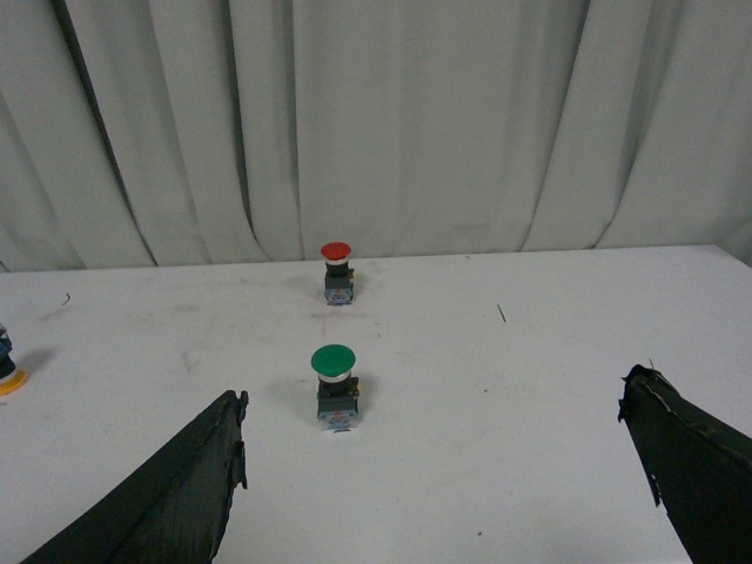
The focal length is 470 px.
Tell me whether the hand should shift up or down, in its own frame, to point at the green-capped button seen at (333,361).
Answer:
down
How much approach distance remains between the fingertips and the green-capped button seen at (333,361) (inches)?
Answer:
9.5 inches
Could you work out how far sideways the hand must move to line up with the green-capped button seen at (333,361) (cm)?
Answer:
4.7 centimeters left
